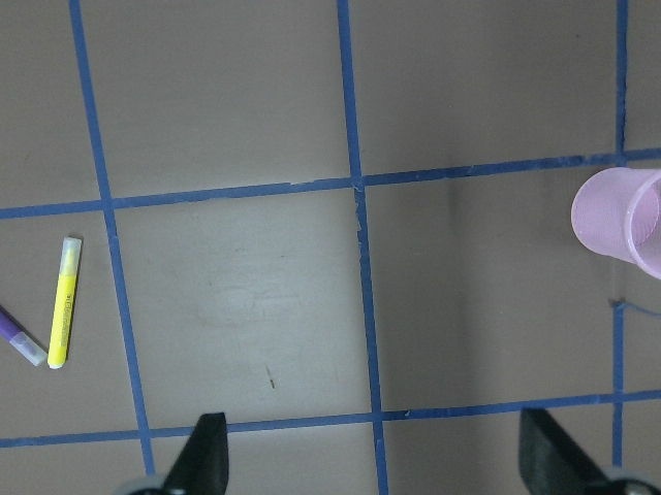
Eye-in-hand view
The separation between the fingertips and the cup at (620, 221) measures 29.3 centimetres.
